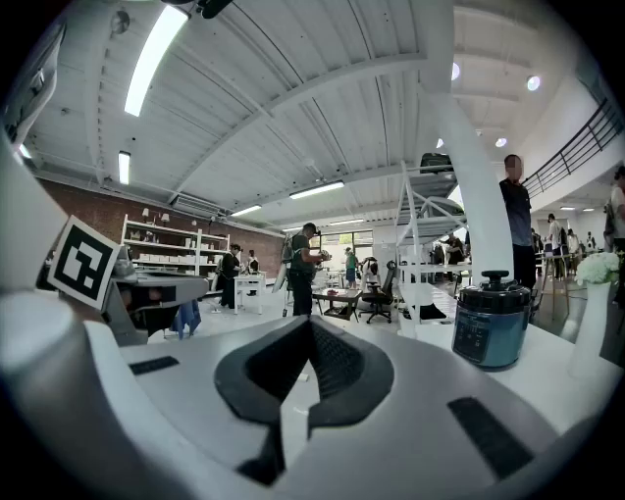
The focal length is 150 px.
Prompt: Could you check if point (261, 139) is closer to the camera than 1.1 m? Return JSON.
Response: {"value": false}

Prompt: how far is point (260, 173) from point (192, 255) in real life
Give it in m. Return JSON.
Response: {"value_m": 3.1}

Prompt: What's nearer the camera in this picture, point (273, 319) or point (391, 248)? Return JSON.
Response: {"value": "point (273, 319)"}

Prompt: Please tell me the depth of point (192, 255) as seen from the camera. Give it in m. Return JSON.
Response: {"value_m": 3.6}

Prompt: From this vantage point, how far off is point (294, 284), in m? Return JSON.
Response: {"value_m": 2.0}

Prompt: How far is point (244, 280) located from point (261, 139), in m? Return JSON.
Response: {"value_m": 2.6}

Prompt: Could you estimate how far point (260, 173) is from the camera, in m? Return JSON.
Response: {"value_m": 2.7}

